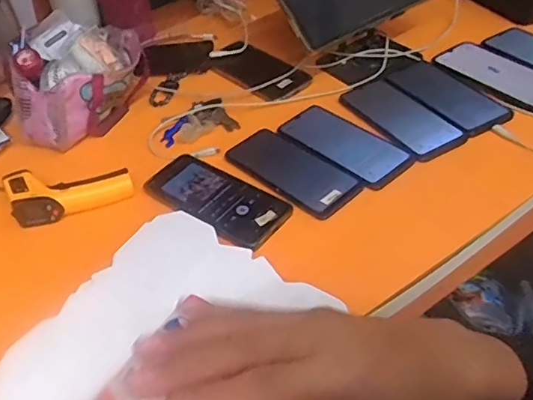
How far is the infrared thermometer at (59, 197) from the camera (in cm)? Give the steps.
Edge pixels: (9, 201), (132, 181)
True span parallel to the image plane ~ 14.5 cm
Span in the image = sqrt((132 - 9)**2 + (201 - 181)**2) = 125 px
Focal length ~ 520 px
Distance from the camera = focal length * true span / span in the image = 520 * 14.5 / 125 = 60.3 cm
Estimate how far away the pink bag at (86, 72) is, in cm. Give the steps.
Edge pixels: (57, 9), (58, 150)
True span parallel to the image plane ~ 19.0 cm
Span in the image = sqrt((58 - 57)**2 + (150 - 9)**2) = 141 px
Distance from the camera = focal length * true span / span in the image = 520 * 19.0 / 141 = 70.1 cm
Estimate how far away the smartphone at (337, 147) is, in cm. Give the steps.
Edge pixels: (297, 115), (397, 175)
True span parallel to the image plane ~ 14.1 cm
Span in the image = sqrt((397 - 297)**2 + (175 - 115)**2) = 117 px
Distance from the camera = focal length * true span / span in the image = 520 * 14.1 / 117 = 62.7 cm
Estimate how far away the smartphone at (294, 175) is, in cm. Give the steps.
Edge pixels: (243, 140), (345, 204)
True span parallel to the image plane ~ 14.0 cm
Span in the image = sqrt((345 - 243)**2 + (204 - 140)**2) = 120 px
Distance from the camera = focal length * true span / span in the image = 520 * 14.0 / 120 = 60.7 cm
